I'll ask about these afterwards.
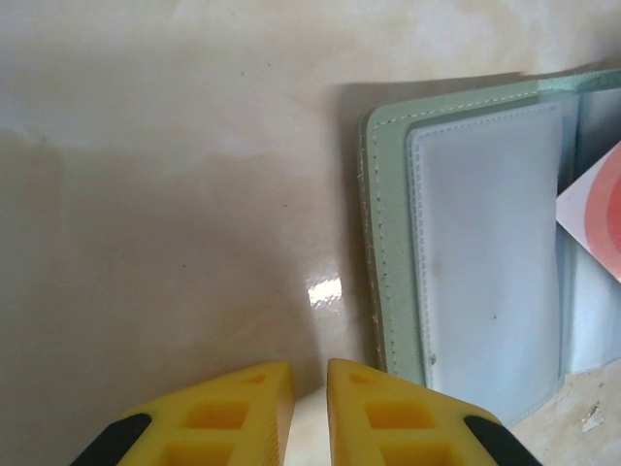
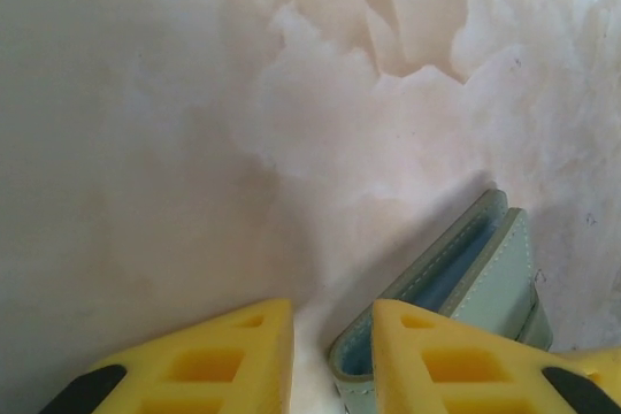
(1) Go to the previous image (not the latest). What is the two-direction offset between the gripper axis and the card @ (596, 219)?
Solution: right 3.2 inches; up 1.1 inches
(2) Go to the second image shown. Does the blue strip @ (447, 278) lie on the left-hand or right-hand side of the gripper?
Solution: right
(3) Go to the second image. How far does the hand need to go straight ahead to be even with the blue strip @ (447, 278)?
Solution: 1.1 inches
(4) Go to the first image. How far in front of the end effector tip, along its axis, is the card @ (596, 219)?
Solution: 1.2 inches
